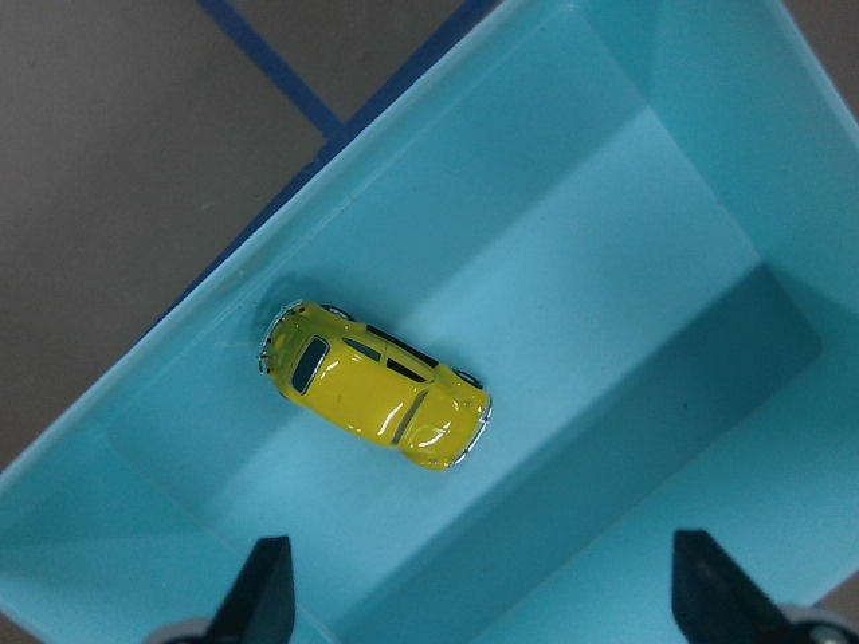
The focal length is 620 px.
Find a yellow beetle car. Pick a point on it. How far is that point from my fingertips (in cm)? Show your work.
Where the fingertips would meet: at (478, 546), depth: about 16.0 cm
Yellow beetle car: at (336, 365), depth: about 27.1 cm
Forward = object depth - fingertip depth = 27.1 - 16.0 = 11.1 cm
Right of the fingertips: about -5.3 cm
Down from the fingertips: about -3.9 cm
Straight-line distance = sqrt(forward^2 + right^2 + down^2) = sqrt(11.1^2 + (-5.3)^2 + (-3.9)^2) = 12.9 cm
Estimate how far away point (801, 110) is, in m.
0.21
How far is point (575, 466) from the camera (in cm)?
33.0
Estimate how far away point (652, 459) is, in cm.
33.1
